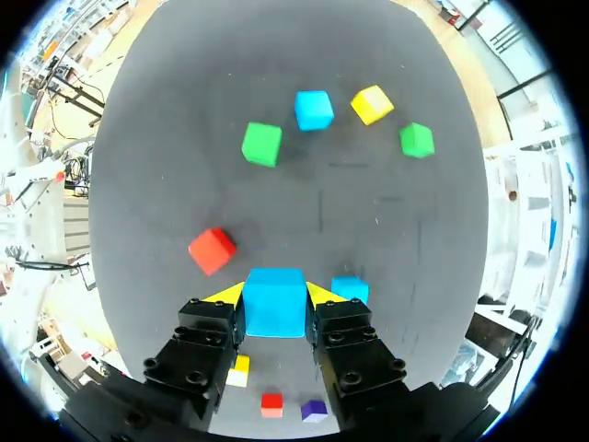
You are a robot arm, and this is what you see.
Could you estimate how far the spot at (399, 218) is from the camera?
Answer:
The spot at (399, 218) lies at roughly 19.3 cm from the camera.
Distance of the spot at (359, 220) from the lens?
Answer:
The distance between the camera and the spot at (359, 220) comes out to 19.2 cm.
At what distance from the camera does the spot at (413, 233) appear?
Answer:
The distance from the camera to the spot at (413, 233) is 19.4 cm.
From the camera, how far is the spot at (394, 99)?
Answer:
In this image, the depth of the spot at (394, 99) is roughly 19.1 cm.
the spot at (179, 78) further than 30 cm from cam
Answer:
no
